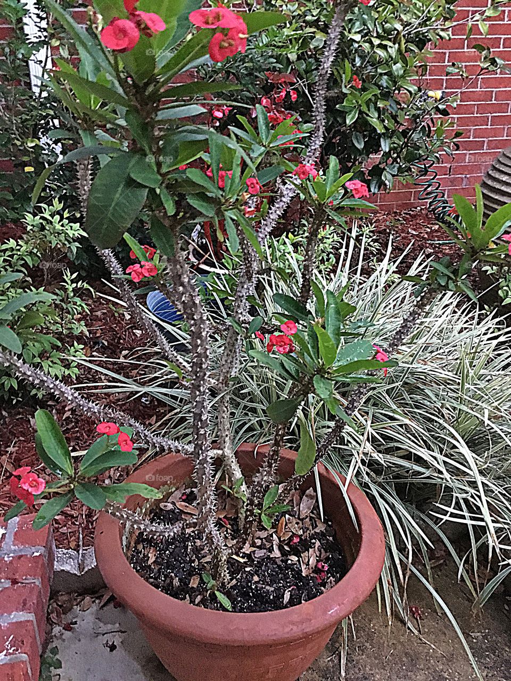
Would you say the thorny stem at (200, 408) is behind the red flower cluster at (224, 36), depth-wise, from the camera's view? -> yes
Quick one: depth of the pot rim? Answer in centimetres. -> ~110.8 centimetres
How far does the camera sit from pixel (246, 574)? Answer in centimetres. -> ~130.7 centimetres
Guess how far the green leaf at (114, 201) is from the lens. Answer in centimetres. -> ~82.4 centimetres
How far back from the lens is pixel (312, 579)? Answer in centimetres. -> ~130.9 centimetres
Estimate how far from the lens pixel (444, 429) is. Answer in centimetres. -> ~165.3 centimetres
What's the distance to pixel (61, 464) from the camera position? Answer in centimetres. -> ~101.4 centimetres
